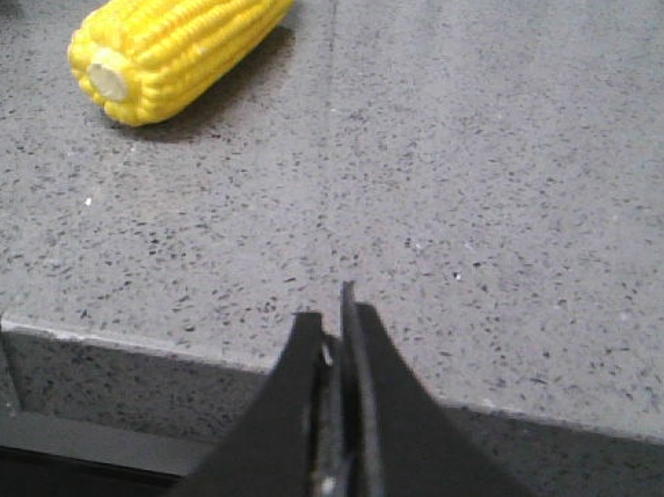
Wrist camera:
Tell the distance of the fingers tips to the corn. In metres, please. Round it. Just the number.
0.17
